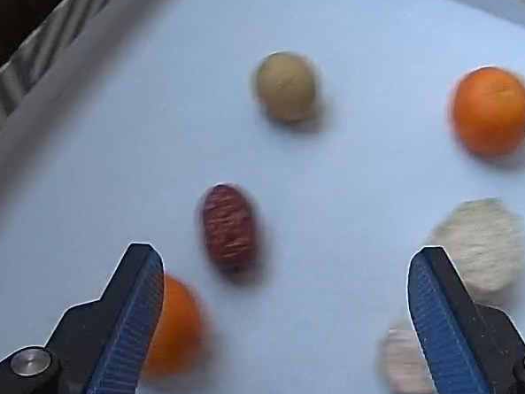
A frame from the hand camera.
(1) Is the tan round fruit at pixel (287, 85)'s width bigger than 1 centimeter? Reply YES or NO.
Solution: YES
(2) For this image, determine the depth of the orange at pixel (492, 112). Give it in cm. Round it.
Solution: 19 centimeters
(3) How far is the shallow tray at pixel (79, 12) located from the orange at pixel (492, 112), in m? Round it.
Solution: 0.16 meters
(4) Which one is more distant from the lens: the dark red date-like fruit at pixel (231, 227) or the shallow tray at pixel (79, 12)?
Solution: the shallow tray
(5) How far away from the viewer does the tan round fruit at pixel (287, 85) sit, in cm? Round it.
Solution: 19 centimeters
